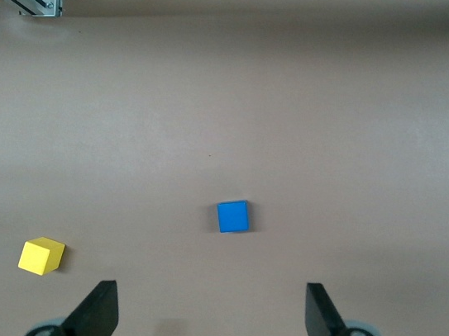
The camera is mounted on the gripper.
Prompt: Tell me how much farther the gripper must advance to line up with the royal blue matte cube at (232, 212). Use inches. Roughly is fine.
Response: Approx. 15 in.

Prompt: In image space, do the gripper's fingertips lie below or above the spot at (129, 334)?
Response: Above.

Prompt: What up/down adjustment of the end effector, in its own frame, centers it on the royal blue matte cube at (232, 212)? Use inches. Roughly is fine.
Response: Down by 2 in.

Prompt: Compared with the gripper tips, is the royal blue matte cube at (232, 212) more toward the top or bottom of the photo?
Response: Top.

